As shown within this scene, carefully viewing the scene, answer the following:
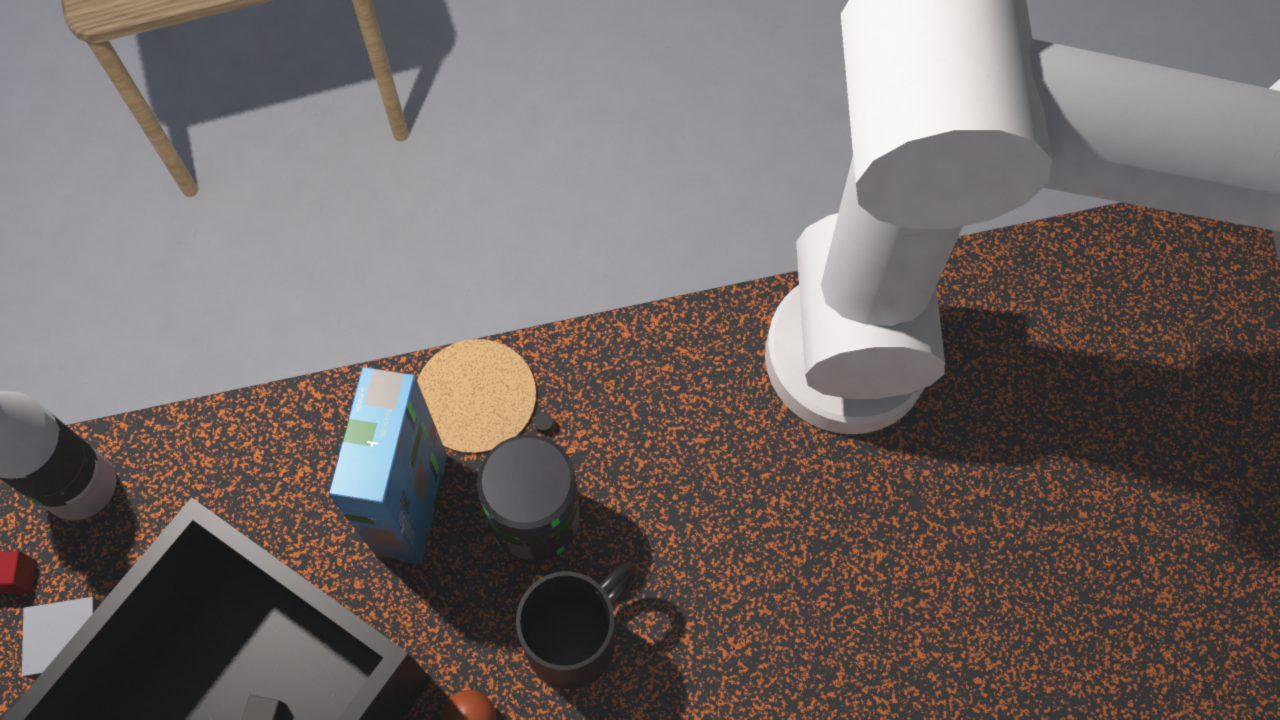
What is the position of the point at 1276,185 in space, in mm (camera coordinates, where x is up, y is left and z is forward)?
(103, -375, 722)

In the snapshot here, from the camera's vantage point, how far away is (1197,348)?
1087 millimetres

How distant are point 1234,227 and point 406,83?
1.535 m

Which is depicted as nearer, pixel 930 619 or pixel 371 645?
pixel 371 645

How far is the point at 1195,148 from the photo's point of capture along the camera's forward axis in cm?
70.4

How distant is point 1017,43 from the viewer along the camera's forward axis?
0.676m

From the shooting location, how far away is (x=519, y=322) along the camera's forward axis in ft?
6.784

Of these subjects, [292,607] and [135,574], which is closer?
[135,574]

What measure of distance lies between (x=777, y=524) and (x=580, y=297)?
3.670 feet

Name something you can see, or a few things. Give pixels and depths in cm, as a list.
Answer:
- mug (571, 625): 97.8 cm
- can (530, 497): 90.9 cm

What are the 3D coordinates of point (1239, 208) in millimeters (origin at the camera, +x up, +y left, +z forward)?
(91, -359, 734)

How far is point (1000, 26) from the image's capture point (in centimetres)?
67.4

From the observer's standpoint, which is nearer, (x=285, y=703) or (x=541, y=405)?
(x=285, y=703)

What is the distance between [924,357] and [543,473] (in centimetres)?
30.0

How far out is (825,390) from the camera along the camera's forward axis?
0.985 meters

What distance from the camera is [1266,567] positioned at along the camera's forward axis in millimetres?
1010

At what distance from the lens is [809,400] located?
1.024 m

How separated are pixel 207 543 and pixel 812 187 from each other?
4.826 ft
